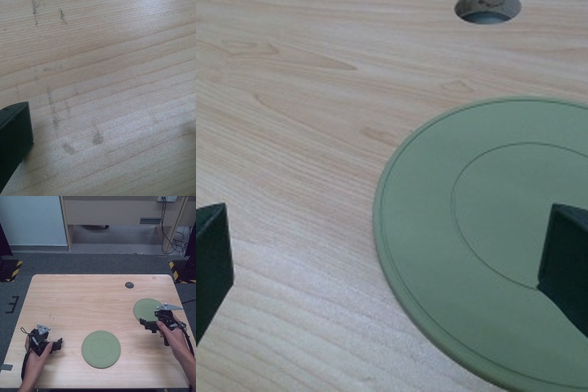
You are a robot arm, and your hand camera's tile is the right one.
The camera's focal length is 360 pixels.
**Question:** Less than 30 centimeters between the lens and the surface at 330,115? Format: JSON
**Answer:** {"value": true}

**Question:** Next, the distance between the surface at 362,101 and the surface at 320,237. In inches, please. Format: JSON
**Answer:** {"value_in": 4}

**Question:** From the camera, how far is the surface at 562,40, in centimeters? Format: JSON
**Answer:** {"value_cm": 26}

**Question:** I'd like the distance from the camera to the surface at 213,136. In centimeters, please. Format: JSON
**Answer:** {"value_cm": 22}

